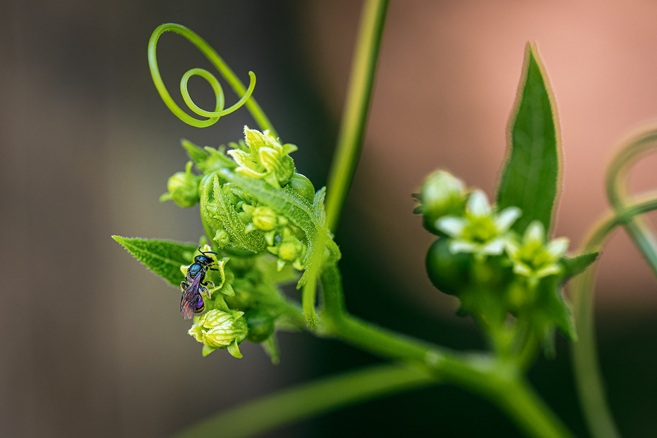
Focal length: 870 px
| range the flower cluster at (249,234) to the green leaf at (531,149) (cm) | 3.2 |
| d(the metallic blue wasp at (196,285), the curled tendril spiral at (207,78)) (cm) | 2.1 |
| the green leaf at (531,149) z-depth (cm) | 8.8 |
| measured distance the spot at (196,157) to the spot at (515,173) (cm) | 3.3 |
